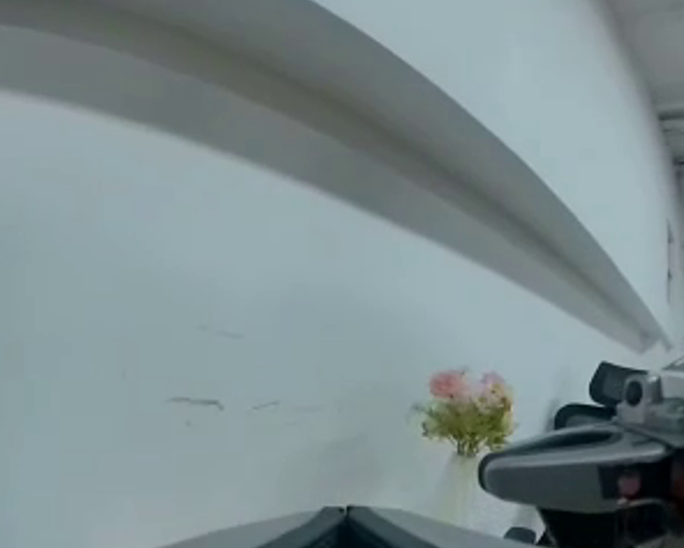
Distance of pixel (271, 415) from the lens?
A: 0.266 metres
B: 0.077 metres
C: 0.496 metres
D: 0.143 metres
C
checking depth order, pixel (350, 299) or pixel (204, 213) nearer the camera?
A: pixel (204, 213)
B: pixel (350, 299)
A
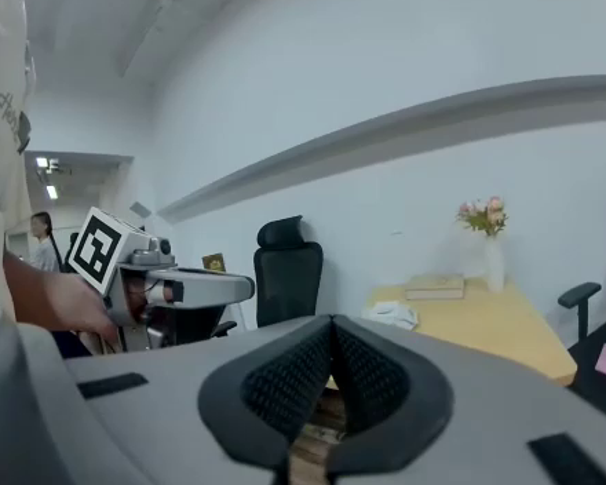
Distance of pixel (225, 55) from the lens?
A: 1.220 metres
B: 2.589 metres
A
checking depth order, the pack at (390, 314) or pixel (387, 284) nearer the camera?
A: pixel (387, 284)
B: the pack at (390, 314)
B
